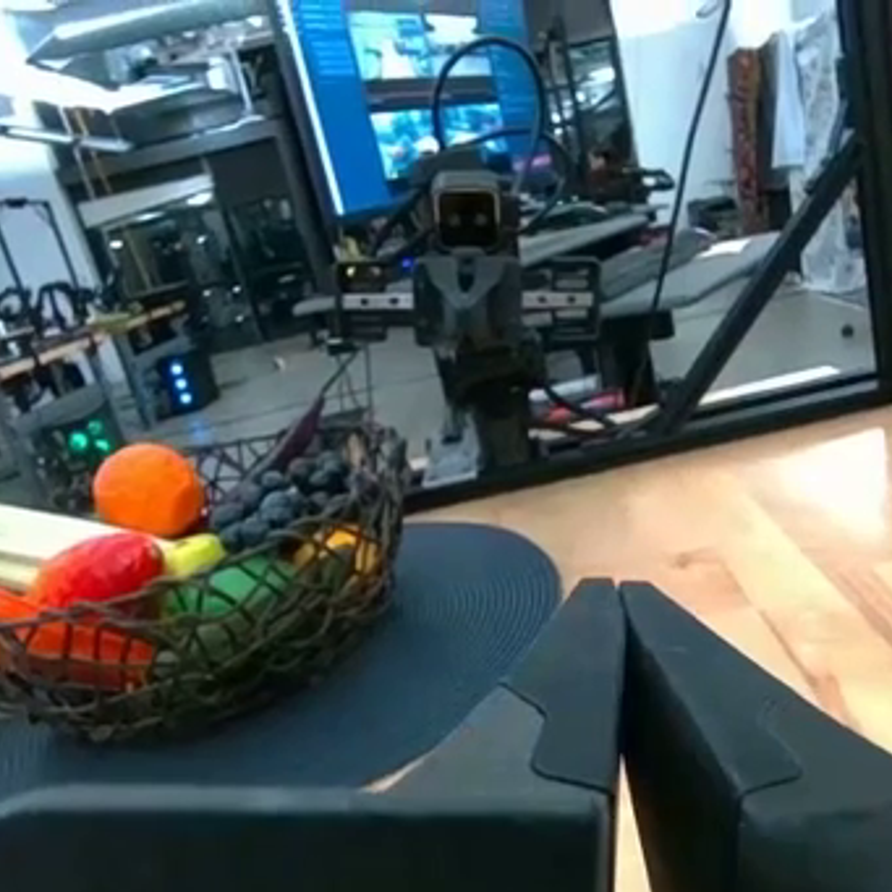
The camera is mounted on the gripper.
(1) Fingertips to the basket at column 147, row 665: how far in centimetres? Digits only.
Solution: 38
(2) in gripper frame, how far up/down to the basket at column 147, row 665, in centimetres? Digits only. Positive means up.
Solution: -18
